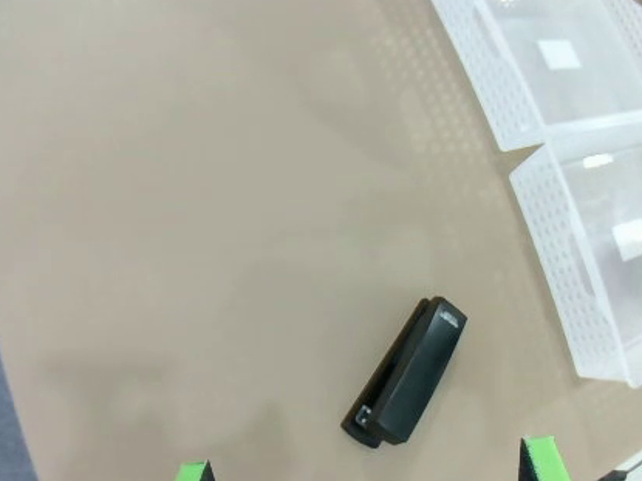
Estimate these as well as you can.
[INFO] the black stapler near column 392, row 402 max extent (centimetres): 12
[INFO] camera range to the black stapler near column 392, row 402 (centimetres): 37
